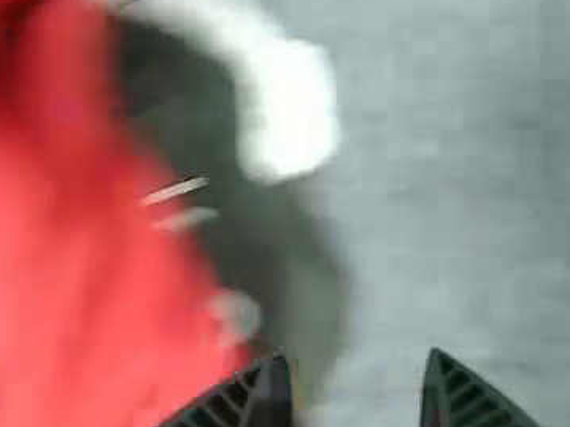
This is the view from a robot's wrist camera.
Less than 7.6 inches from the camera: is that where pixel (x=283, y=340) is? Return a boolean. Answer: False
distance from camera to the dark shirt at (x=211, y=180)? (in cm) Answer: Approximately 26.3 centimetres.
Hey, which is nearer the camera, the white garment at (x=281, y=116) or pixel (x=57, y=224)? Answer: Pixel (x=57, y=224).
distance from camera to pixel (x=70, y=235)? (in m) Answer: Approximately 0.202 metres.
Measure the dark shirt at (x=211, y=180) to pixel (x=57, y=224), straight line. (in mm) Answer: Approximately 73 millimetres.
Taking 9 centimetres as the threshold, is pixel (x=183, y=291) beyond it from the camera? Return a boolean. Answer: True
